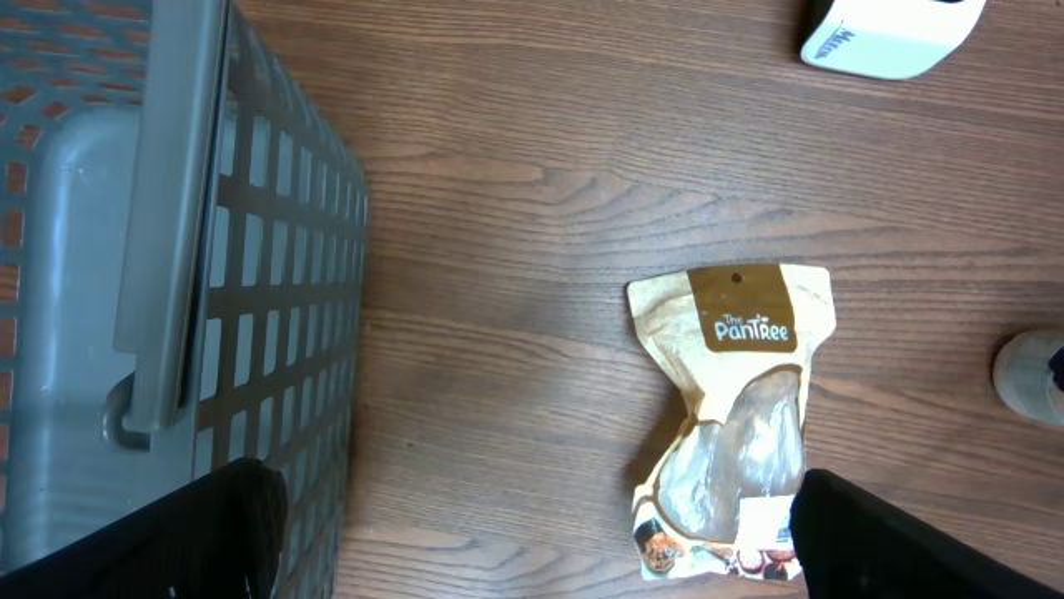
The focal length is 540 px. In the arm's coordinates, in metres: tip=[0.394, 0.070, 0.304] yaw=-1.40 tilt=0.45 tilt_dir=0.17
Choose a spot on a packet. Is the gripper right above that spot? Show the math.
Packet: pixel (733, 321)
Where the gripper would land: (533, 342)
Offset right in the picture ~ 0.139 m
Offset up in the picture ~ 0.019 m
Picture right, in the arm's axes = (cos(yaw), sin(yaw)) = (cos(-1.40), sin(-1.40)) = (0.170, -0.985)
Picture up, in the arm's axes = (-sin(yaw), cos(yaw)) = (0.985, 0.170)
Move = offset right * picture right + offset up * picture up = 0.139 * (0.170, -0.985) + 0.019 * (0.985, 0.170) = (0.042, -0.134) m
New position = tip + move = (0.394, 0.070) + (0.042, -0.134) = (0.436, -0.064) m
Length of the move = sqrt(0.042**2 + (-0.134)**2) = 0.140 m
Lined up (within 0.02 m)? 0.140 >= 0.02, so no
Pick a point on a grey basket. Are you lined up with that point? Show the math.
Grey basket: pixel (183, 183)
Where the gripper would land: (533, 342)
Offset right in the picture ~ -0.094 m
Offset up in the picture ~ 0.064 m
Picture right, in the arm's axes = (cos(yaw), sin(yaw)) = (cos(-1.40), sin(-1.40)) = (0.170, -0.985)
Picture up, in the arm's axes = (-sin(yaw), cos(yaw)) = (0.985, 0.170)
Move = offset right * picture right + offset up * picture up = -0.094 * (0.170, -0.985) + 0.064 * (0.985, 0.170) = (0.047, 0.103) m
New position = tip + move = (0.394, 0.070) + (0.047, 0.103) = (0.441, 0.173) m
Length of the move = sqrt(0.047**2 + 0.103**2) = 0.113 m
Lined up (within 0.02 m)? 0.113 >= 0.02, so no
